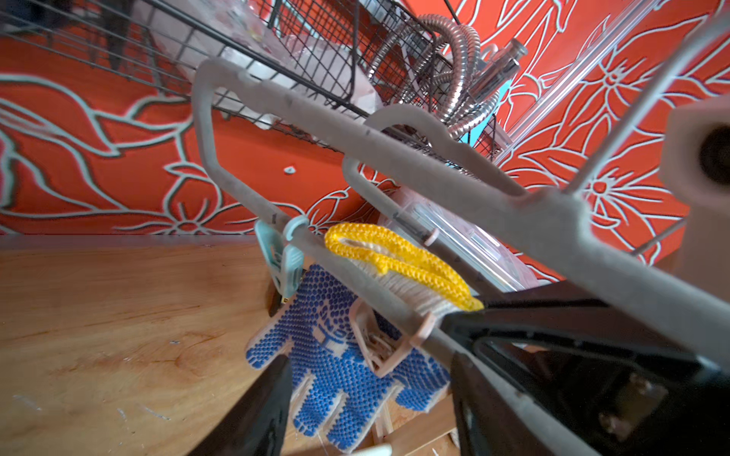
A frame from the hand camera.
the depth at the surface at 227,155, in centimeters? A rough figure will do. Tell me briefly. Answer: Relative to the camera, the surface at 227,155 sits at a depth of 35 centimeters.
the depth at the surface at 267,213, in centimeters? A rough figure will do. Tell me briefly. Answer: Relative to the camera, the surface at 267,213 sits at a depth of 13 centimeters.
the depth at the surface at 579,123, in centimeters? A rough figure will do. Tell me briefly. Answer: Relative to the camera, the surface at 579,123 sits at a depth of 64 centimeters.
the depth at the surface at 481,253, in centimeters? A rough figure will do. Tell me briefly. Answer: Relative to the camera, the surface at 481,253 sits at a depth of 51 centimeters.
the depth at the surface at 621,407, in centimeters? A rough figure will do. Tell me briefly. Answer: Relative to the camera, the surface at 621,407 sits at a depth of 10 centimeters.
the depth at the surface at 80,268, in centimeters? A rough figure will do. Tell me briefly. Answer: Relative to the camera, the surface at 80,268 sits at a depth of 28 centimeters.
